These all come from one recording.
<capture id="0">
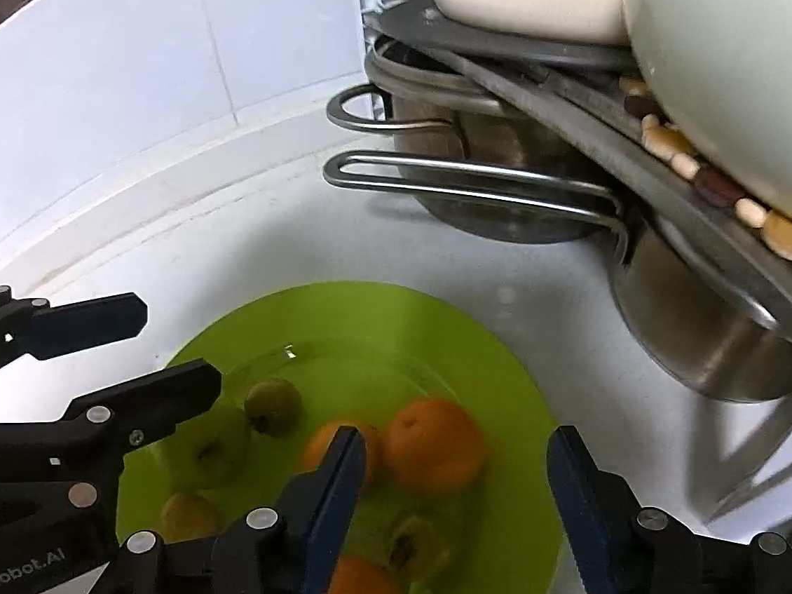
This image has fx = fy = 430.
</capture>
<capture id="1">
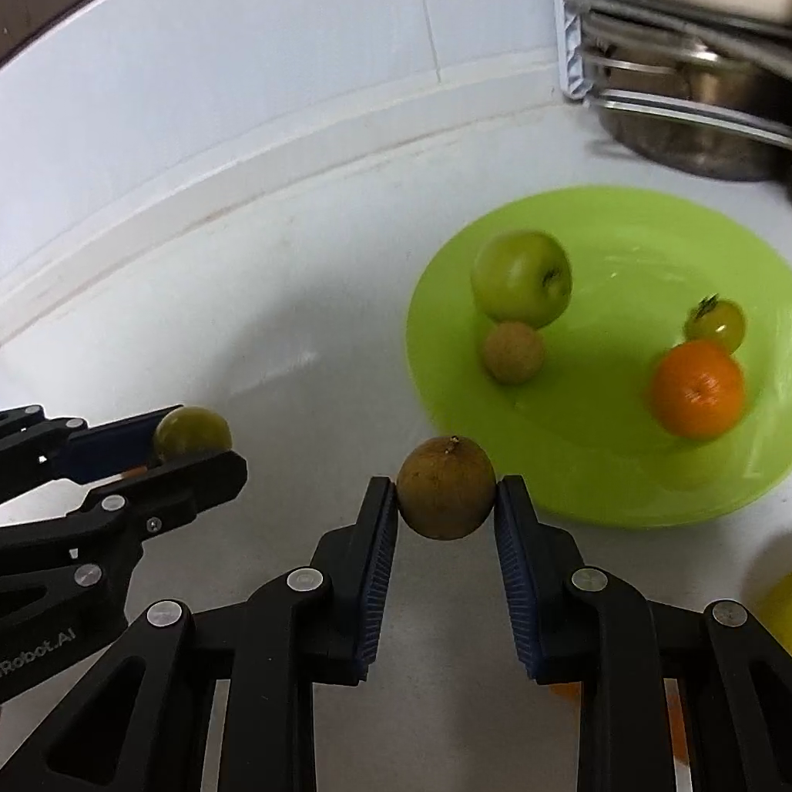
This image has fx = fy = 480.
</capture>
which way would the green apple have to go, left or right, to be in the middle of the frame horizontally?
left
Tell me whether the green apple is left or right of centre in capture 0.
left
